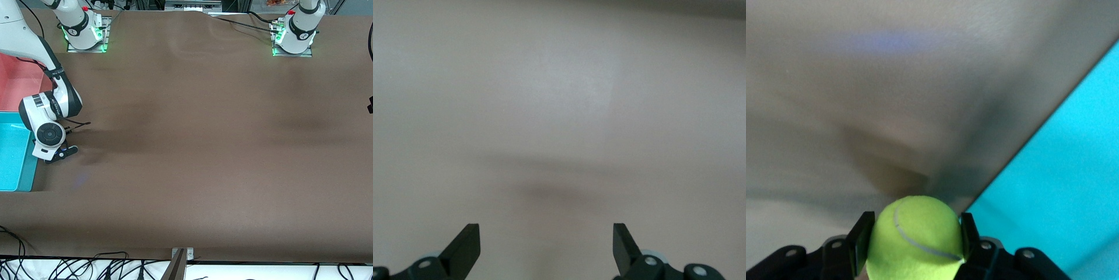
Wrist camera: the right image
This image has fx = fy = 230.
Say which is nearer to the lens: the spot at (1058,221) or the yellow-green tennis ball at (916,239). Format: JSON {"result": "yellow-green tennis ball at (916,239)"}
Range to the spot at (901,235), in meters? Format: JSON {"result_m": 0.123}
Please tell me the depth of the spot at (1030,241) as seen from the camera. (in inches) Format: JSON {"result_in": 9.5}
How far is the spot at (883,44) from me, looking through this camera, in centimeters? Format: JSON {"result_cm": 11.2}
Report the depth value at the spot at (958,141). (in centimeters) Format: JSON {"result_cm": 16.2}
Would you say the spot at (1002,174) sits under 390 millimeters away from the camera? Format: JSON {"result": true}
